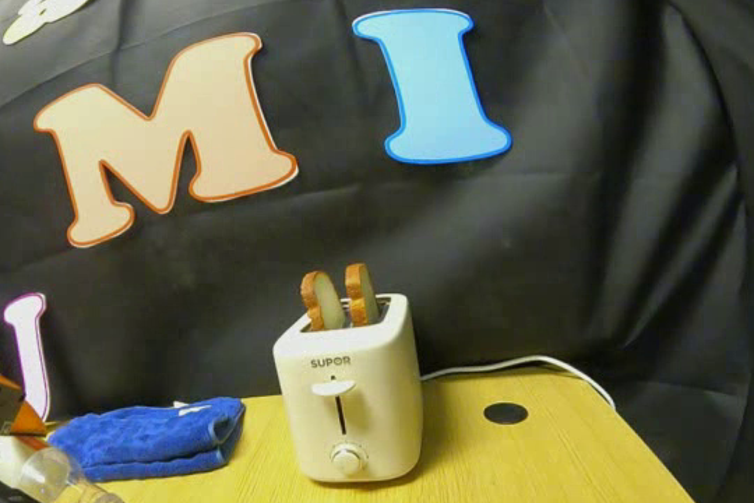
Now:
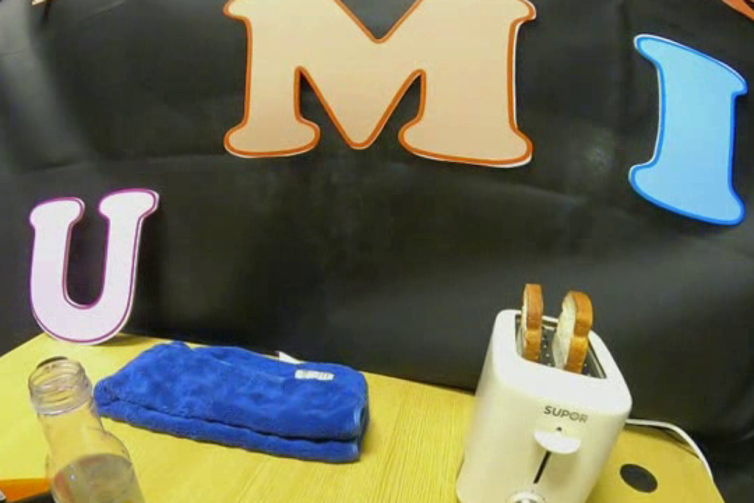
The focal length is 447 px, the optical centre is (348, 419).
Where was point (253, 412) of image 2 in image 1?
[136, 447]
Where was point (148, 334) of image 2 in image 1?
[71, 417]
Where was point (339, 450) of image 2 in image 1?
[207, 459]
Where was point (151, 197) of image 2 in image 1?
[40, 299]
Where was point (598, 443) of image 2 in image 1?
[375, 378]
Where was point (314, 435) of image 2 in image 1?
[184, 452]
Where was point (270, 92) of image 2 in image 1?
[86, 188]
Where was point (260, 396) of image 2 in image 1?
[147, 435]
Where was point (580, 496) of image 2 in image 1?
[401, 435]
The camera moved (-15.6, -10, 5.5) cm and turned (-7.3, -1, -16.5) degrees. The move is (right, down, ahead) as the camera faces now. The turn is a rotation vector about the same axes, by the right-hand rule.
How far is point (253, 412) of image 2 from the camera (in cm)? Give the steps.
In image 1: (136, 447)
Lens distortion: too large to triangulate
Depth ≈ 50.2 cm
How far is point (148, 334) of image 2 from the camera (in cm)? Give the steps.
In image 1: (71, 417)
Lens distortion: too large to triangulate
Depth ≈ 77.1 cm
